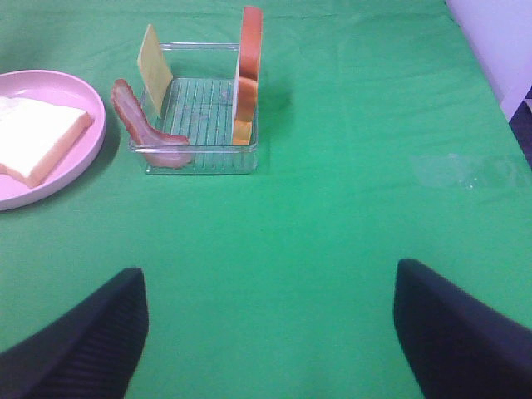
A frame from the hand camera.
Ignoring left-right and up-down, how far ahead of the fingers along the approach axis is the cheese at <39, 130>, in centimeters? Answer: About 35.6 centimeters
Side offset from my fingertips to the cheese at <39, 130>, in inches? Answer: Left by 9.5 inches
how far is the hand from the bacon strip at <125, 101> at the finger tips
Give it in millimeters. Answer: About 350 millimeters
